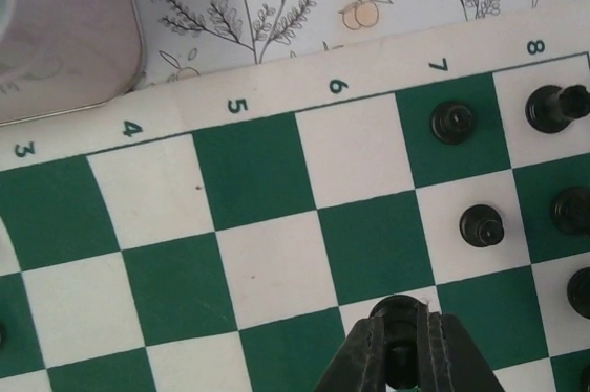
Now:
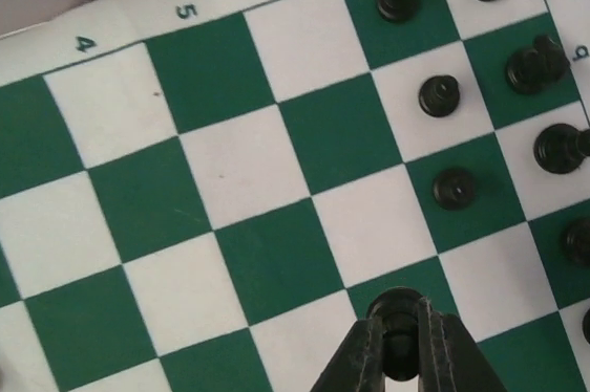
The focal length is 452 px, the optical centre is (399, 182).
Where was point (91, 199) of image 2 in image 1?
[123, 280]
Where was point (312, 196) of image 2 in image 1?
[340, 306]
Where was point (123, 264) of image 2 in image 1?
[146, 347]
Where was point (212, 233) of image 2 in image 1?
[237, 332]
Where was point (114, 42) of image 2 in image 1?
[162, 130]
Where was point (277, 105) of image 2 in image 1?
[317, 211]
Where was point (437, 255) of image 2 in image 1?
hidden
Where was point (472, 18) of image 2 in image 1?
[527, 147]
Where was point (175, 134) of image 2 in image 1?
[212, 230]
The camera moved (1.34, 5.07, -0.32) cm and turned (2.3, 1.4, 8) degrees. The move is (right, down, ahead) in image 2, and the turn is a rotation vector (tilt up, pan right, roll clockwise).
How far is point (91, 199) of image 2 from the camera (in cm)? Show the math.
Same point in image 1: (123, 280)
Lens distortion: small
With the camera's turn undone = (123, 280) rotated by (-2.3, -1.4, -8) degrees = (123, 340)
Disparity in y = 340 - 199 = 141 px
Pixels from centre = 340 - 182 = 158 px
Depth = (focal length * move down - pixels from centre * move ahead) / disparity = (452 * 5.07 - 158 * (-0.32)) / 141 = (2291.64 - (-50.56)) / 141 = 2342.2 / 141 = 16.6 cm
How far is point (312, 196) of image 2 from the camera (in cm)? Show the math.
Same point in image 1: (340, 306)
Lens distortion: small
With the camera's turn undone = (340, 306) rotated by (-2.3, -1.4, -8) degrees = (347, 334)
Disparity in y = 334 - 196 = 138 px
Pixels from centre = 334 - 182 = 152 px
Depth = (focal length * move down - pixels from centre * move ahead) / disparity = (452 * 5.07 - 152 * (-0.32)) / 138 = (2291.64 - (-48.64)) / 138 = 2340.28 / 138 = 17.0 cm
